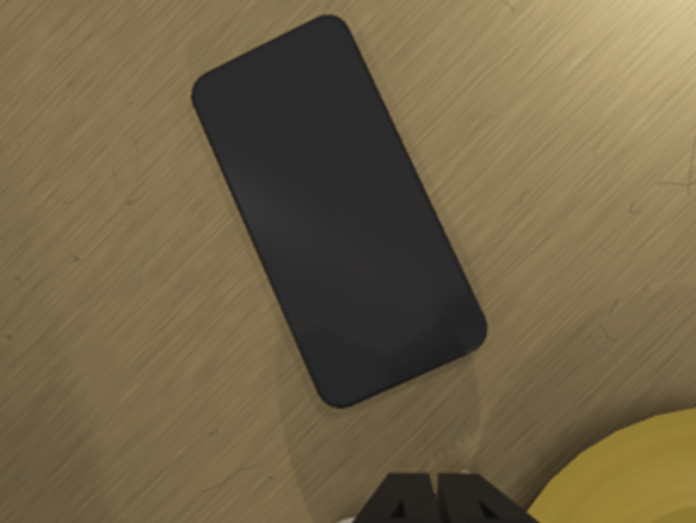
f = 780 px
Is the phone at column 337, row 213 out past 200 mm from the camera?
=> yep
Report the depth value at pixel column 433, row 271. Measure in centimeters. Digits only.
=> 31.0
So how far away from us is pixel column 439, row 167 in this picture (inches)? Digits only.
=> 12.6
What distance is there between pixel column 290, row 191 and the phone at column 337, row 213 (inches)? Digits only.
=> 0.9
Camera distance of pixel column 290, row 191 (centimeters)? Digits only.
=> 32.1
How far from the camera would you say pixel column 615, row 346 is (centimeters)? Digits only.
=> 30.6
